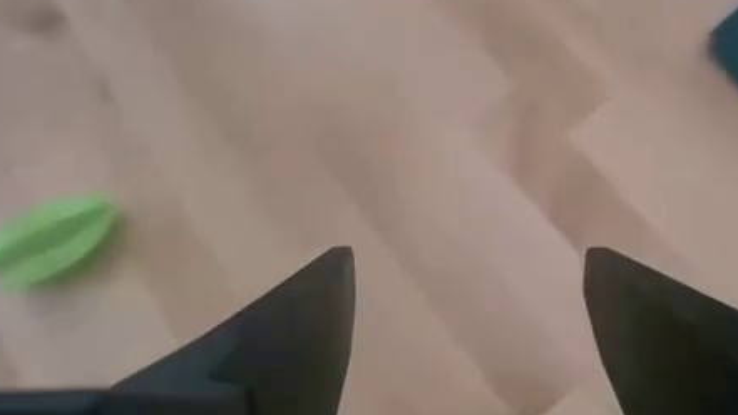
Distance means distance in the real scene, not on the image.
Query: Calculate the distance from the point at (722, 245) to the point at (298, 156).
Result: 284 millimetres
Query: What depth does the camera see the point at (686, 15) at?
Result: 364 millimetres
Query: Which one is farther, camera-wise: the point at (722, 245) or the point at (66, 81)?
Result: The point at (66, 81)
